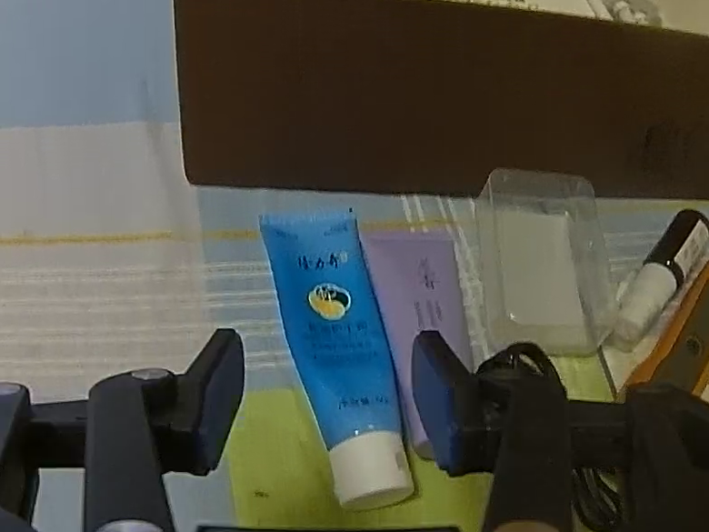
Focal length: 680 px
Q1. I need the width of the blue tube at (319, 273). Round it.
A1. 4 centimetres

